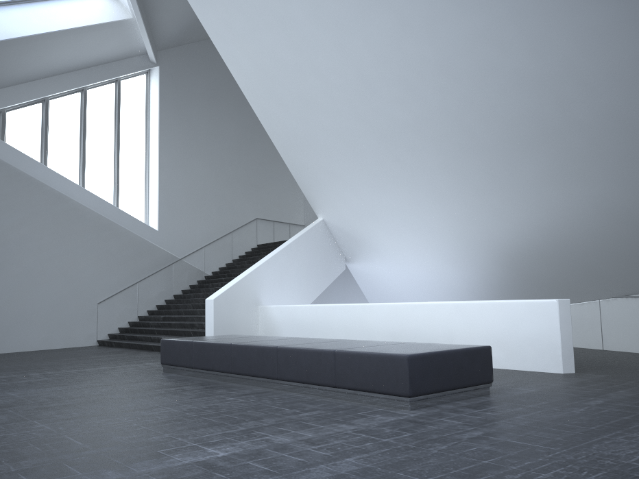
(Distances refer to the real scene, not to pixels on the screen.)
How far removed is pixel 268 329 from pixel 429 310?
5.11m

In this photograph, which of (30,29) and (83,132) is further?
(83,132)

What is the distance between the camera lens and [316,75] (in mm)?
12833

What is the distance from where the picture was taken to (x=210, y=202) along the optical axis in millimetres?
23125

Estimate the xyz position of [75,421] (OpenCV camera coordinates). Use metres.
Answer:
(-2.45, 1.83, 6.17)

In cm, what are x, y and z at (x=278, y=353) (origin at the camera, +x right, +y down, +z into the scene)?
(-54, 149, 800)

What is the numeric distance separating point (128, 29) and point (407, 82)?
1127cm

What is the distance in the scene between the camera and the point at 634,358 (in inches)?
429

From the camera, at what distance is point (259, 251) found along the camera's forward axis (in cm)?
2373

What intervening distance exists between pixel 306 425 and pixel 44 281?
14.0 metres

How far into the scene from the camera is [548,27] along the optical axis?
833cm

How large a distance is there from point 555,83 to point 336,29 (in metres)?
4.19

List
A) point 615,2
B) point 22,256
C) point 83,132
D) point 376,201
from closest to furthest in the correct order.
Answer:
point 615,2
point 376,201
point 22,256
point 83,132

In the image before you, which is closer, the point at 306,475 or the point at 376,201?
the point at 306,475

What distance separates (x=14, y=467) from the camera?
14.7 ft

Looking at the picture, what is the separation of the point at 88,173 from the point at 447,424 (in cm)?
1683

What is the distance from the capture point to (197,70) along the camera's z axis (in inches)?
907

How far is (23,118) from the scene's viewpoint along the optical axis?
17.9 m

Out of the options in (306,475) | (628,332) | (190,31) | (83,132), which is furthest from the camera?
(190,31)

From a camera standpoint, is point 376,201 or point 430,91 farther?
point 376,201

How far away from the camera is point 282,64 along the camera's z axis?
13.3m

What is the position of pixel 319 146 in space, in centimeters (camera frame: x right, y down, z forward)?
(1, -233, 1526)

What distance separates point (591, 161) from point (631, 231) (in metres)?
1.69
